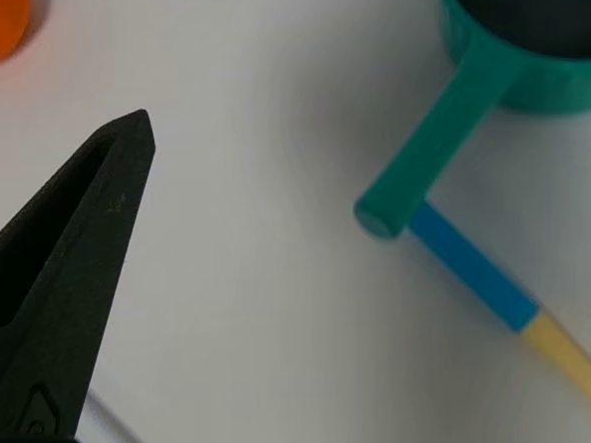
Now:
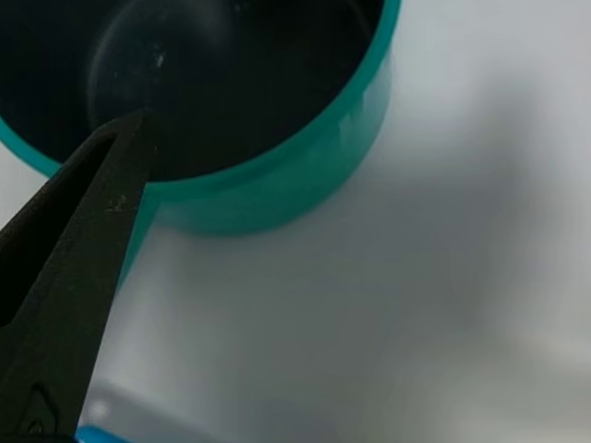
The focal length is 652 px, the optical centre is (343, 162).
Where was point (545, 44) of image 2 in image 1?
out of view
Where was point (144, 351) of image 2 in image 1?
hidden
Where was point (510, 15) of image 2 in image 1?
out of view
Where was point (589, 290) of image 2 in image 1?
out of view
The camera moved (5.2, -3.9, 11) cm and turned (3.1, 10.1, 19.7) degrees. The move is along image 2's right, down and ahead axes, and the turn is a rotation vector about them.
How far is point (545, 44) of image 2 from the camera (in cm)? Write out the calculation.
In image 1: out of view, so can't triangulate
Depth ≈ 24.2 cm
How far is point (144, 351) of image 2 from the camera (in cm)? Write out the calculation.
In image 1: hidden, so can't triangulate
Depth ≈ 20.9 cm
